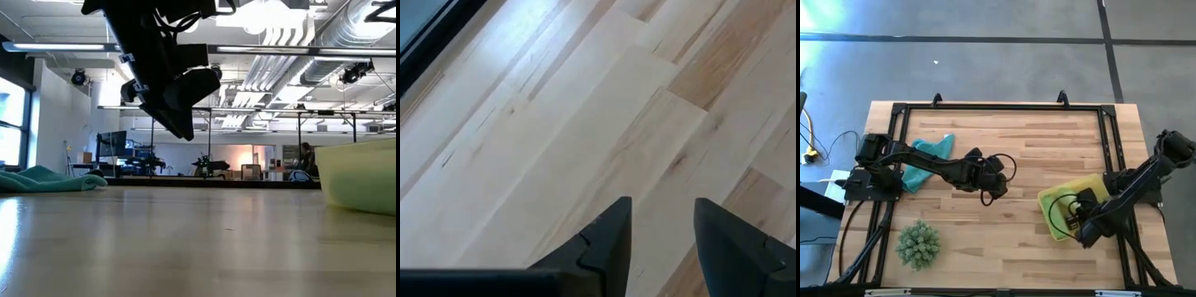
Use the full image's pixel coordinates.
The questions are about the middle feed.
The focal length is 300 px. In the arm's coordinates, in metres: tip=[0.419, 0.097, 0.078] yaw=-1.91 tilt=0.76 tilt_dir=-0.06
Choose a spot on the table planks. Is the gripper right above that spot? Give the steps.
Table planks: at (731, 102)
Going straight down, the gripper lands at: (692, 240)
Offset right in the image: about 0.033 m
Offset up in the image: about 0.092 m
Image right, in the arm's axes = (cos(yaw), sin(yaw)) = (cos(-1.91), sin(-1.91)) = (-0.333, -0.943)
Image up, in the arm's axes = (-sin(yaw), cos(yaw)) = (0.943, -0.333)
Move = offset right * image right + offset up * image up = 0.033 * (-0.333, -0.943) + 0.092 * (0.943, -0.333) = (0.076, -0.062) m
Goal = tip + move = (0.419, 0.097) + (0.076, -0.062) = (0.495, 0.035) m
Distance to move = sqrt(0.076^2 + (-0.062)^2) = 0.098 m
Lined up (within 0.02 m)? 0.098 >= 0.02, so no
